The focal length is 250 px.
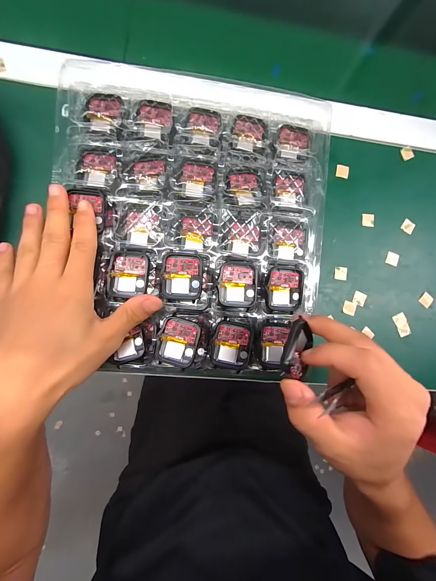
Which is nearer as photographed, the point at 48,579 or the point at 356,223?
the point at 356,223

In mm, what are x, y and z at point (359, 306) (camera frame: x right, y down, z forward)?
(168, 19, 296)

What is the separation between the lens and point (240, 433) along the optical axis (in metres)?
0.378

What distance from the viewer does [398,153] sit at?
313 millimetres

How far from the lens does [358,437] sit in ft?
0.541

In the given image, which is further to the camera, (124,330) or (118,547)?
(118,547)

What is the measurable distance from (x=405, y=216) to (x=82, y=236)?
1.200 ft

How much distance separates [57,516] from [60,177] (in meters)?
1.113

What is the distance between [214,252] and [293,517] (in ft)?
1.172

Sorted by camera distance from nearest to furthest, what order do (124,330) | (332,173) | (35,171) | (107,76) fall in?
(124,330) < (107,76) < (35,171) < (332,173)

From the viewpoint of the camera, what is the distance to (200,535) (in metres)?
0.303

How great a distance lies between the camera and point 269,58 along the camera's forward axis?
793mm

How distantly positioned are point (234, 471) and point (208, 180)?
37.8cm

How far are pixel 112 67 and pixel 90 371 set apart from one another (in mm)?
280

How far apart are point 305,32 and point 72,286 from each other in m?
0.963

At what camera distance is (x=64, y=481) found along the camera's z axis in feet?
2.779

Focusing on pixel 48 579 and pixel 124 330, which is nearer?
pixel 124 330

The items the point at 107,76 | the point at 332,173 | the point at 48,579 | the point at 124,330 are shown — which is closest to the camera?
the point at 124,330

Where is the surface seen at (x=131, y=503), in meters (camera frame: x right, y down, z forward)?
(-0.119, 0.295, 0.345)

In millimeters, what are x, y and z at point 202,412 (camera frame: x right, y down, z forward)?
(-23, 183, 374)

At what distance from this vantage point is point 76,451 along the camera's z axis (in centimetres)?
87.0

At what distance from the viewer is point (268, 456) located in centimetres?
36.7

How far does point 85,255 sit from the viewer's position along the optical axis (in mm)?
216
